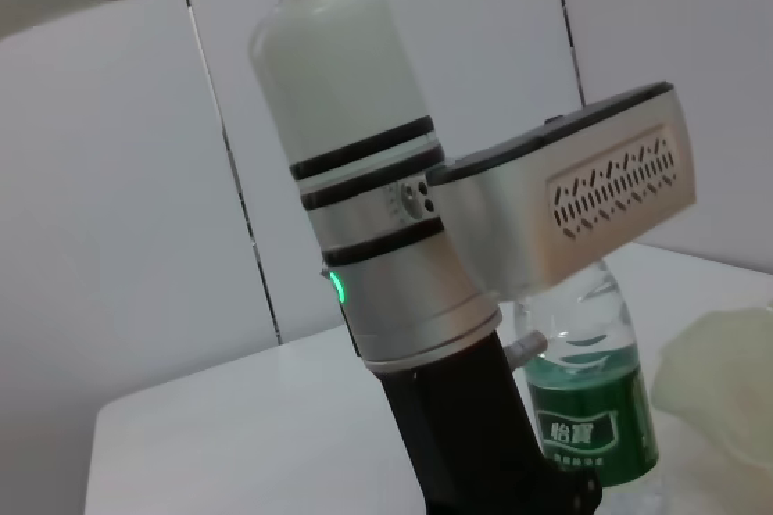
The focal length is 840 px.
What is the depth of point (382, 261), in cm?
32.4
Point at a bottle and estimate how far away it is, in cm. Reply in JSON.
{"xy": [586, 382], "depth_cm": 41.7}
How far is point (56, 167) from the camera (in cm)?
82.6
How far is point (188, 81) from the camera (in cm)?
85.1
